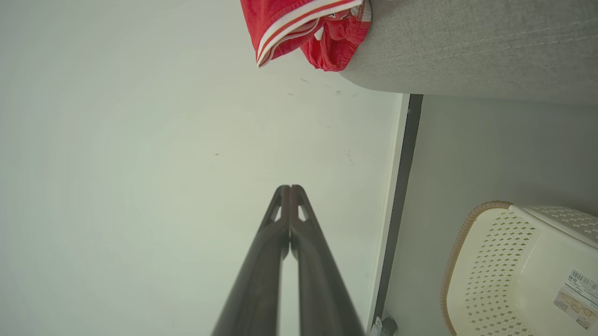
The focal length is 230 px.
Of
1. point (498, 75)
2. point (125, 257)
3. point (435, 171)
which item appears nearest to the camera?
point (498, 75)

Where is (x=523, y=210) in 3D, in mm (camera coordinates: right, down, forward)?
(295, 32, 285)

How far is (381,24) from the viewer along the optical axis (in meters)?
0.225

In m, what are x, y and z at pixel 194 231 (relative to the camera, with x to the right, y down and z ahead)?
(-0.333, 0.144, 0.714)

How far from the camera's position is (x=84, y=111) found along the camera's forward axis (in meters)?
0.527

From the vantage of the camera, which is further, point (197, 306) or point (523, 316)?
point (197, 306)

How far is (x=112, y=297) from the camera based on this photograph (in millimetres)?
778

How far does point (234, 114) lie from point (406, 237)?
65.7cm

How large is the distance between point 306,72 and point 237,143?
0.838 ft

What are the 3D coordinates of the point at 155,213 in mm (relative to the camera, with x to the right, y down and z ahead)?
(-429, 83, 669)

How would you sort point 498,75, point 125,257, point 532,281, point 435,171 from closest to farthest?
point 498,75 → point 532,281 → point 435,171 → point 125,257

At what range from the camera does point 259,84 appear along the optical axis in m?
0.558

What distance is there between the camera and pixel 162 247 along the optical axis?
0.722 meters

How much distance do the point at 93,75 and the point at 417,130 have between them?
0.839m

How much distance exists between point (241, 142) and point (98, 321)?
0.902 metres

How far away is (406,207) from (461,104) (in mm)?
353

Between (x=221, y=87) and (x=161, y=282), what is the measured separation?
689 millimetres

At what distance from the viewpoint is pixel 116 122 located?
55.0 centimetres

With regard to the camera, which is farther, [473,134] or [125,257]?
[125,257]

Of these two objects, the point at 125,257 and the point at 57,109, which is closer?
the point at 57,109

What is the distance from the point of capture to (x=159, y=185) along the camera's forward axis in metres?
0.634

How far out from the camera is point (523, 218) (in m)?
0.280

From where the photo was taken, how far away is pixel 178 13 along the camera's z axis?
474 mm
